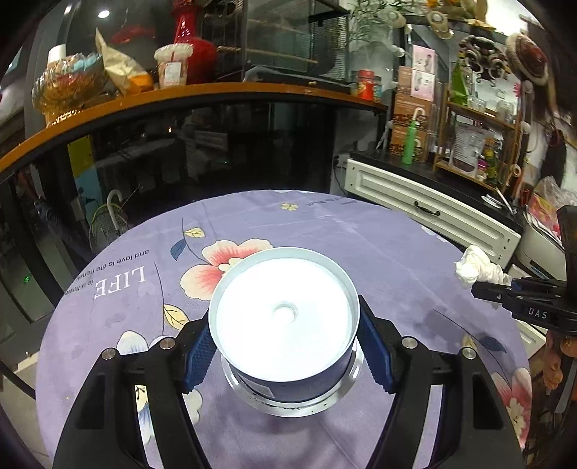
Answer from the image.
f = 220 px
> Compute the depth of the dark round open-topped tin at [285, 325] in camera coordinates.
I'd say 3.6 inches.
> Compute the depth of the spot at pixel [263, 304] in camera coordinates.
I'd say 3.8 inches.
> Compute the depth of the spot at pixel [194, 382] in camera coordinates.
I'd say 2.6 inches.
> Compute the depth of the spot at pixel [151, 251] in camera coordinates.
I'd say 13.2 inches.
> Compute the depth of the spot at pixel [252, 240] in camera coordinates.
I'd say 14.7 inches.
